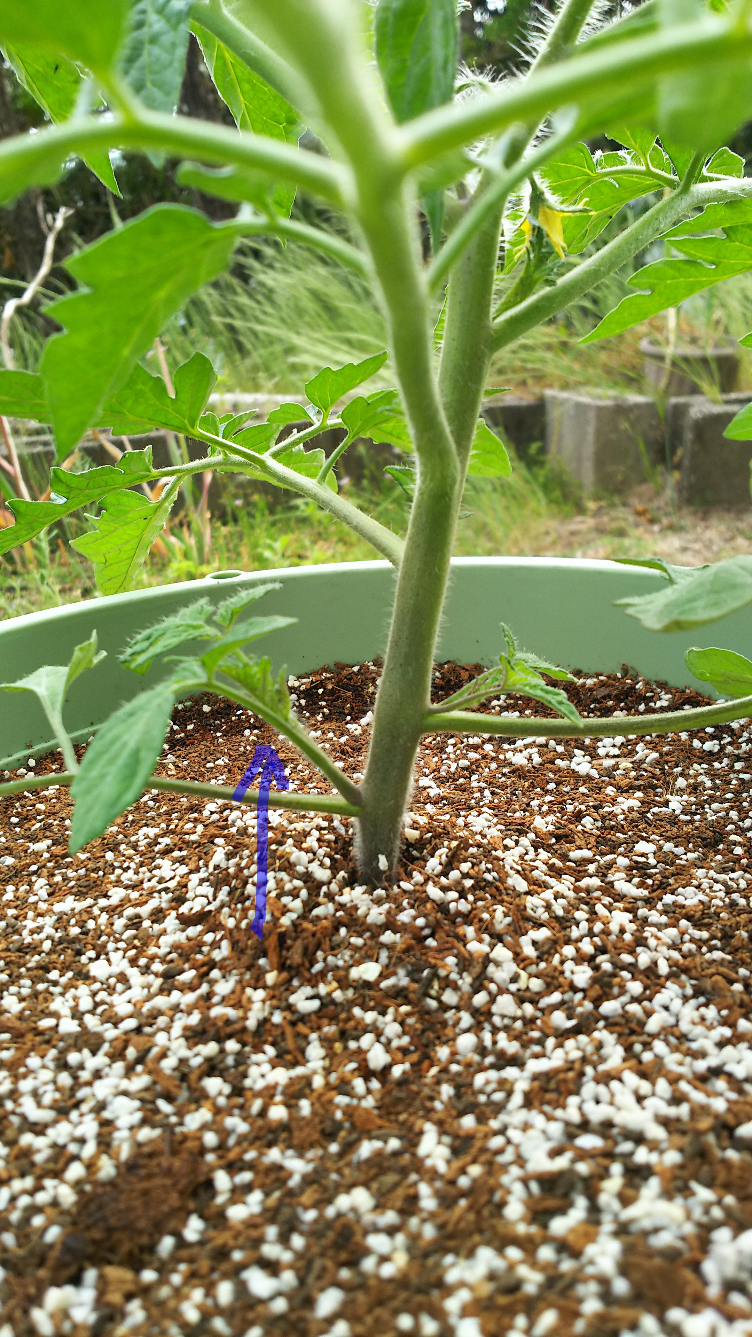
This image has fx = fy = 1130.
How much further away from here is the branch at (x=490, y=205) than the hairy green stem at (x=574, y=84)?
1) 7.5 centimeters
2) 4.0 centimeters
2) 4.0 centimeters

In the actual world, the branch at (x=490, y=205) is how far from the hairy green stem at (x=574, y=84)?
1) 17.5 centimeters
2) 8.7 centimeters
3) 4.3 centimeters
3) 4.3 centimeters

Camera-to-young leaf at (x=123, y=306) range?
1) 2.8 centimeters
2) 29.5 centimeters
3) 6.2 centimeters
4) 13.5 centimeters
2) 29.5 centimeters

